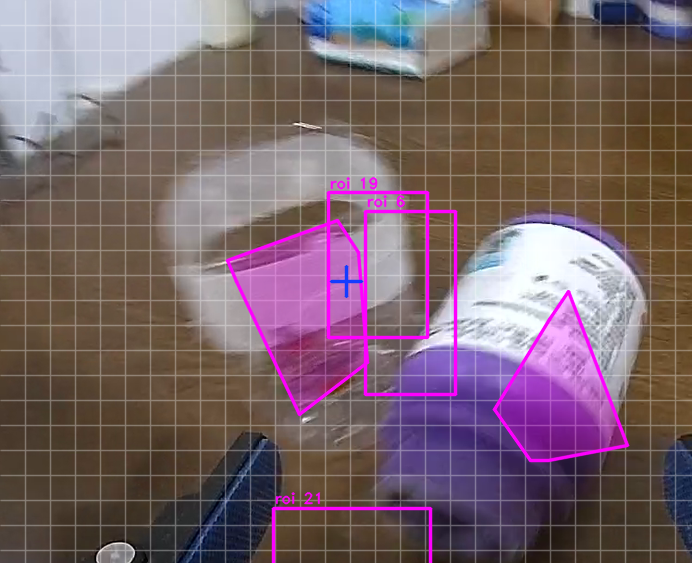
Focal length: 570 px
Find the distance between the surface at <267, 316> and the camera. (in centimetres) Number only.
14.3
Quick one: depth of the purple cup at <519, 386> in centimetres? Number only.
13.2
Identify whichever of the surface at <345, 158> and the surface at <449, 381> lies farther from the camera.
surface at <345, 158>
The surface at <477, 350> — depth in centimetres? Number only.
13.9
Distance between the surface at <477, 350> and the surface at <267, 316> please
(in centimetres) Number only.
5.4
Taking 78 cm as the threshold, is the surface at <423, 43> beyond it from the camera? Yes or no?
no
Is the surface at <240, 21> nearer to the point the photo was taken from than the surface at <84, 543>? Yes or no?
no
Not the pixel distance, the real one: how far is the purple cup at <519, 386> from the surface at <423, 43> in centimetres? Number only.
37.1
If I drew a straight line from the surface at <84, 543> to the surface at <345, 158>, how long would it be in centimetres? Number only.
17.0
